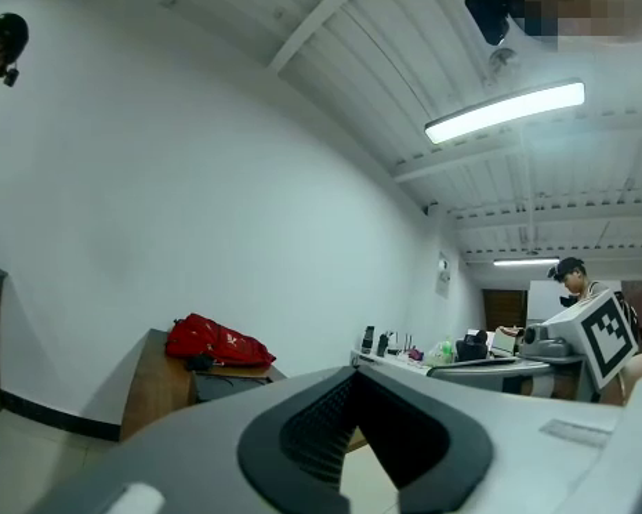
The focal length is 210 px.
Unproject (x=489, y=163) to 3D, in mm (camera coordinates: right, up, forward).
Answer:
(1859, 1098, 1813)

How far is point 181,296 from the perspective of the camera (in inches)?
41.05

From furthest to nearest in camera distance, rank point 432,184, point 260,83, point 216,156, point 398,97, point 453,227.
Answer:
point 453,227 > point 432,184 > point 398,97 > point 260,83 > point 216,156

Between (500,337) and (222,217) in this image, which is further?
(500,337)

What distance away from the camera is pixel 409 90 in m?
1.426

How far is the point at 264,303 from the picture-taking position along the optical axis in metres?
1.334

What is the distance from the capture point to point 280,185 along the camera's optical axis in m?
1.446

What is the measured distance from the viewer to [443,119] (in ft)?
3.916

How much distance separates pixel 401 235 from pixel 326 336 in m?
1.507

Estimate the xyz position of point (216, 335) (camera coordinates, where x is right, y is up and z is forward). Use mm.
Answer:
(-504, -361, 911)

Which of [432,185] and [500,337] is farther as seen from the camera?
[432,185]

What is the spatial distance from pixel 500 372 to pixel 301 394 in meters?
0.157

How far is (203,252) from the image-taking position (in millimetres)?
1133

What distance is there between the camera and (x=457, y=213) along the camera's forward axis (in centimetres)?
291.5

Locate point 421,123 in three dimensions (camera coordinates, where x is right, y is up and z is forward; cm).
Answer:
(93.9, 131.8, 170.2)

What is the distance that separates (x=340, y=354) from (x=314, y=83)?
243.4 centimetres

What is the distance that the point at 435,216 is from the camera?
277.2cm

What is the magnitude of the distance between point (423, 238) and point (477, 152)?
55.44 inches

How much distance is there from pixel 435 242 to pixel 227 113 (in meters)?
2.734

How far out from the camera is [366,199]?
6.604ft

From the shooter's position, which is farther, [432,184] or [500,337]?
[432,184]

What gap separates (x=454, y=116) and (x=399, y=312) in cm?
203.0

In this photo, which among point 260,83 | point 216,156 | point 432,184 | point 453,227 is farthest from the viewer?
point 453,227
